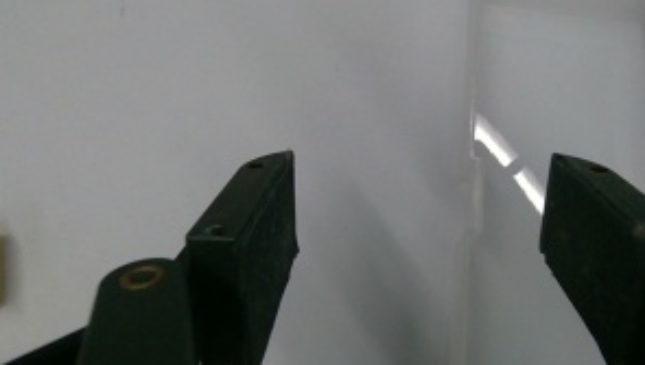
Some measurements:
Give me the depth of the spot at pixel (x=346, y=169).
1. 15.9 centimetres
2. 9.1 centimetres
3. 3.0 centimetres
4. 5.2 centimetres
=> 1. 15.9 centimetres
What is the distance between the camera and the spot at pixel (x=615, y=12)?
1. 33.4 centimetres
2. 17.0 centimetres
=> 2. 17.0 centimetres
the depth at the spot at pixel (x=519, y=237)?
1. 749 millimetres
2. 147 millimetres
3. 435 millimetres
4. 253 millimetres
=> 2. 147 millimetres
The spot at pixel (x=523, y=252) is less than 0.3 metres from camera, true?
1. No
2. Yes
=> 2. Yes
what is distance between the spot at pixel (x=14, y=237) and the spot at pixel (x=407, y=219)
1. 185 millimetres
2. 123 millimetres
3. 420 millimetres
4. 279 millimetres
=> 2. 123 millimetres
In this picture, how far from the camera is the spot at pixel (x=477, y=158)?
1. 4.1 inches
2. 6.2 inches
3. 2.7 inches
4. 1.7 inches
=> 2. 6.2 inches
